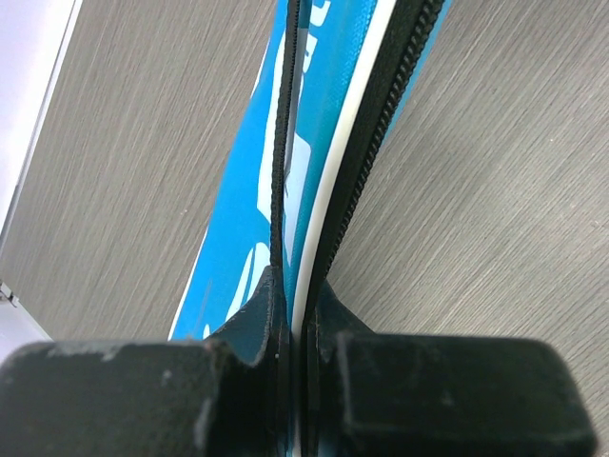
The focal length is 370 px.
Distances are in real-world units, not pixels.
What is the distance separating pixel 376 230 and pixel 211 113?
0.188 meters

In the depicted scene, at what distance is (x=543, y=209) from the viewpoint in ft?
0.845

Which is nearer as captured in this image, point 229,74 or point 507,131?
point 507,131

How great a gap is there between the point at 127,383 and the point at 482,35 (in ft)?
0.995

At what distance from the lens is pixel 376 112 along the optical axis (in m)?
0.083

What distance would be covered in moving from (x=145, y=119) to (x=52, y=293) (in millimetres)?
273

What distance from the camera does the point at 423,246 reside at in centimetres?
29.3

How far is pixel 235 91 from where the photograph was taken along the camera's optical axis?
1.106 feet

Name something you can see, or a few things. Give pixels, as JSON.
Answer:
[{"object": "black zipper", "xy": [376, 143]}]

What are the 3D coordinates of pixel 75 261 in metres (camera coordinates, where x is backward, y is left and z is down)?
(-0.454, 0.282, 0.038)

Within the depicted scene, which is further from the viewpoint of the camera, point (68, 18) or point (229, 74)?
point (68, 18)

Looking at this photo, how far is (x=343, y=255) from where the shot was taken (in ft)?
1.049

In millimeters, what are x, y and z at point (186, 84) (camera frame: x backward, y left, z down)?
(-357, 115, -141)

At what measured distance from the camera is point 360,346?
0.114ft

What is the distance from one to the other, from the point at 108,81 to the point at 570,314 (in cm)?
47.3

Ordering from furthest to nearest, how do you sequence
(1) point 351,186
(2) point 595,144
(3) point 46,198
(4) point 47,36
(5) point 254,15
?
1. (3) point 46,198
2. (4) point 47,36
3. (5) point 254,15
4. (2) point 595,144
5. (1) point 351,186

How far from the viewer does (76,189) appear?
0.436 metres

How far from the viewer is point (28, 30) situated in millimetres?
397
